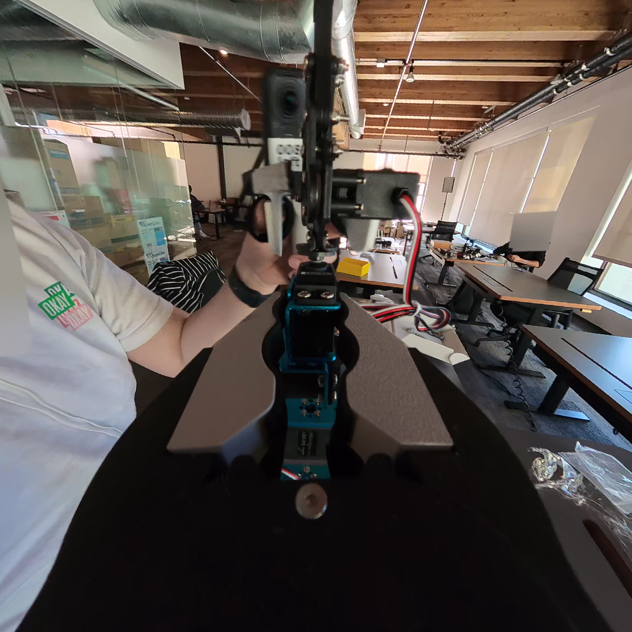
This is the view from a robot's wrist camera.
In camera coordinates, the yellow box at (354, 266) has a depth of 7.8 feet.
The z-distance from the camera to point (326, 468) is 0.4 feet.
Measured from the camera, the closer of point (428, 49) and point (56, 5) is point (56, 5).
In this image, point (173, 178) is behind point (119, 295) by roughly 9.4 feet.
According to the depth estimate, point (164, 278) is 5.0 feet from the camera.
